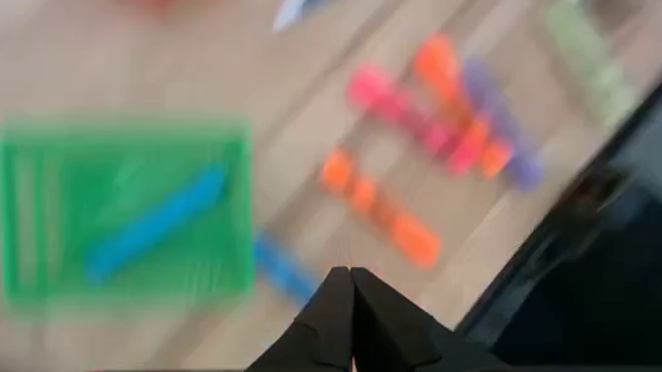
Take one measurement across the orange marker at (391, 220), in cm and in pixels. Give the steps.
True span: about 12.3 cm
Edges: (327, 161), (435, 260)
Span in pixels = sqrt((435 - 327)^2 + (260 - 161)^2) = 147 px
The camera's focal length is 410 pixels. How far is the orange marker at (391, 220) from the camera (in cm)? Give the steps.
Depth = focal length * true span / span in pixels = 410 * 12.3 / 147 = 34.3 cm
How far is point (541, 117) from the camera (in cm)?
35.9
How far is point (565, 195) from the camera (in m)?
0.364
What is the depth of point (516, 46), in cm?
35.4
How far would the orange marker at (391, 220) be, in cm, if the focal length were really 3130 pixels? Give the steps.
Depth = focal length * true span / span in pixels = 3130 * 12.3 / 147 = 261.9 cm
